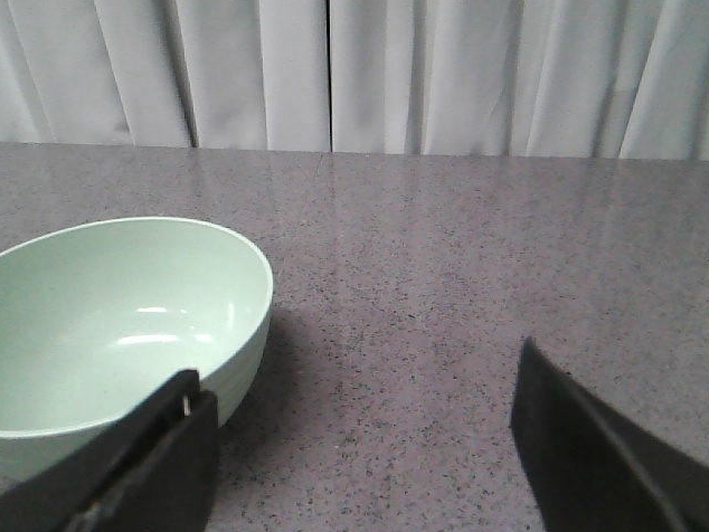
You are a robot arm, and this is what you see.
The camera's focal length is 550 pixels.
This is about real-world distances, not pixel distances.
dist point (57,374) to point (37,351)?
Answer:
About 0.021m apart.
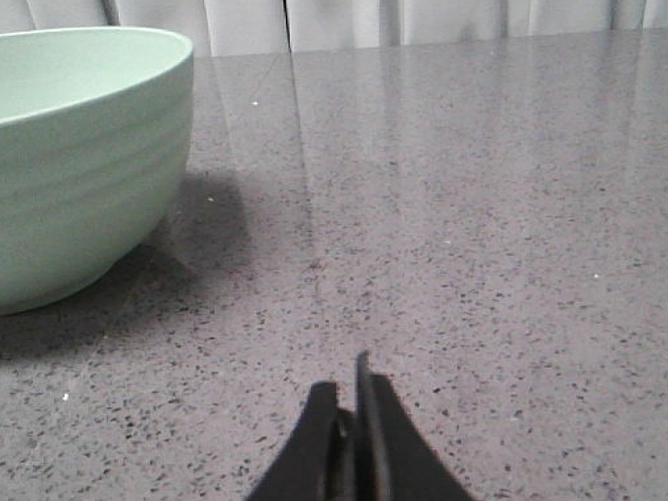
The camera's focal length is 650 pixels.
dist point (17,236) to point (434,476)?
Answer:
About 0.203m apart.
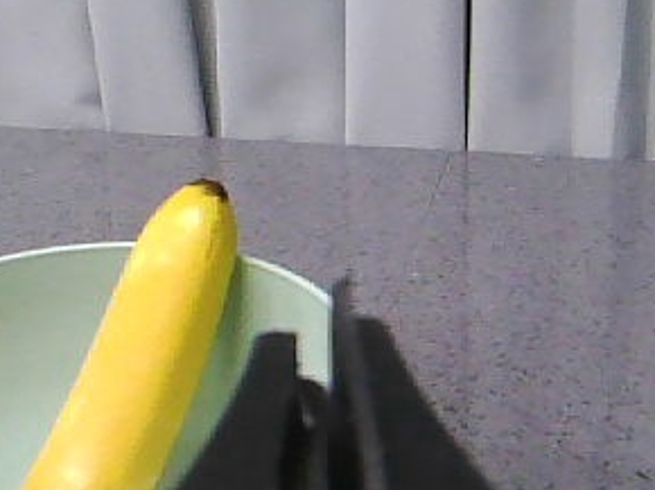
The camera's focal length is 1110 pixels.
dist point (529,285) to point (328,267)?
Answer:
About 0.114m apart.
